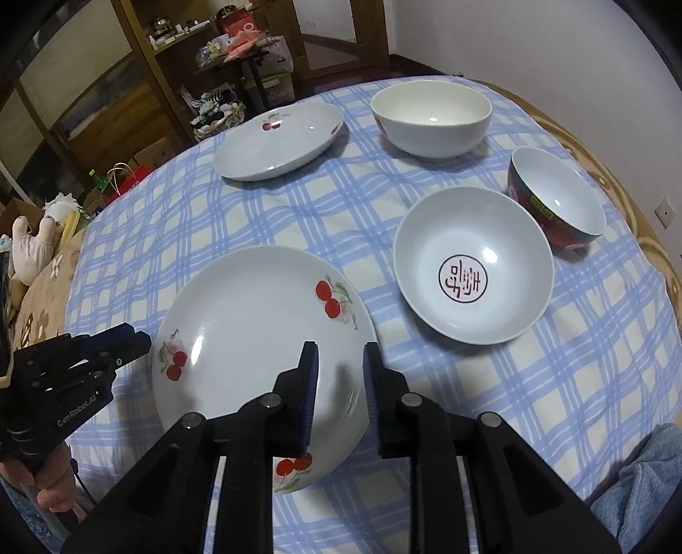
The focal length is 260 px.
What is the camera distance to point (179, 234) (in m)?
0.28

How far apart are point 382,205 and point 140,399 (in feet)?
1.02

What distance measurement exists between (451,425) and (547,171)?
0.27 m

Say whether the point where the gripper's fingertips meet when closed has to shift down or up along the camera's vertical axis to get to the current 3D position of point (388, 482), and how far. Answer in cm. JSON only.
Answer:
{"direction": "down", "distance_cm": 9.9}

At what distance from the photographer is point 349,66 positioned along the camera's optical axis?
1511 millimetres

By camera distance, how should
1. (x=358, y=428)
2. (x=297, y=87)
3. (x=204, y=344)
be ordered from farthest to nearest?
(x=297, y=87), (x=204, y=344), (x=358, y=428)

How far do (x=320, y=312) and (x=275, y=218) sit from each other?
0.11 meters

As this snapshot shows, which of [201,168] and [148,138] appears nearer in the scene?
[201,168]

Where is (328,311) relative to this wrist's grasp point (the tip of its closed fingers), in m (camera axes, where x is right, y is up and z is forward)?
(-0.010, 0.016, 0.055)

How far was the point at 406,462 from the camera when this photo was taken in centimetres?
14.3

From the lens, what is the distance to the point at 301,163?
0.871 ft

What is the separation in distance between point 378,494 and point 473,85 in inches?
23.78

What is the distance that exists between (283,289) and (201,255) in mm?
121

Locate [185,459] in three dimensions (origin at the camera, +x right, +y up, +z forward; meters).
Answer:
(-0.040, -0.046, 0.048)

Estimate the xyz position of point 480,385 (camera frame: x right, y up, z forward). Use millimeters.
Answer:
(99, -73, 157)

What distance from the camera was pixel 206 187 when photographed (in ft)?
0.99

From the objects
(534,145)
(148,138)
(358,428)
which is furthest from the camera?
(148,138)

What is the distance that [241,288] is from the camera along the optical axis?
212mm

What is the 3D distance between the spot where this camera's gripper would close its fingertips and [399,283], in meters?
0.06

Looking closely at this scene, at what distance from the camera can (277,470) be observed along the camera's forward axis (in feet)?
0.44

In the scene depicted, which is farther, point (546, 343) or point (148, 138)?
point (148, 138)

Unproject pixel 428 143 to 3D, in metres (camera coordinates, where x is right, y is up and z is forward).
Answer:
(0.085, 0.133, 0.218)

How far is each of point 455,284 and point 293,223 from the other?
0.15m

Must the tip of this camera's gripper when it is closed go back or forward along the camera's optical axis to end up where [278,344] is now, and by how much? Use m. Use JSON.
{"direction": "forward", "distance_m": 0.064}

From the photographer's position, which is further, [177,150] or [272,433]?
[177,150]

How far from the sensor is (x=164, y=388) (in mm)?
171

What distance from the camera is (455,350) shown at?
0.564 ft
